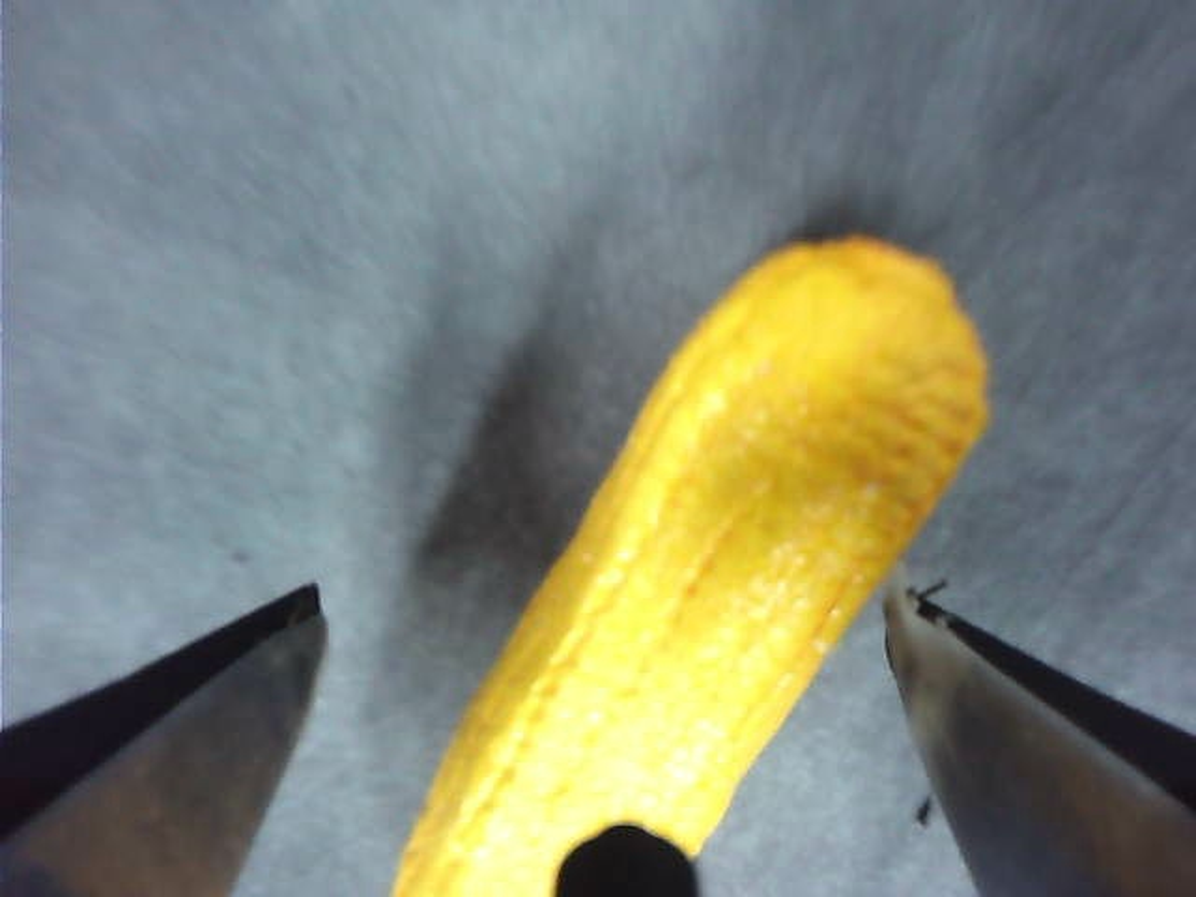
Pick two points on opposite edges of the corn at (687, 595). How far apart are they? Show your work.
Physical size ≈ 4.0 cm
Opposite edges: (580, 526), (813, 677)
Size in the image = √((813 − 580)² + (677 − 526)²) = 278 px
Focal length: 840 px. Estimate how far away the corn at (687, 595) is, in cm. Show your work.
Depth = focal length × physical size / size in the image = 840 × 4.0 / 278 = 12.1 cm
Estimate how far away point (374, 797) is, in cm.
15.8
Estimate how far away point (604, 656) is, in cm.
11.7
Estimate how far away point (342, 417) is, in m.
0.15
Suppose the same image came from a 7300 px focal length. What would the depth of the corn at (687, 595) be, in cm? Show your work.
Depth = focal length × physical size / size in the image = 7300 × 4.0 / 278 = 105.0 cm
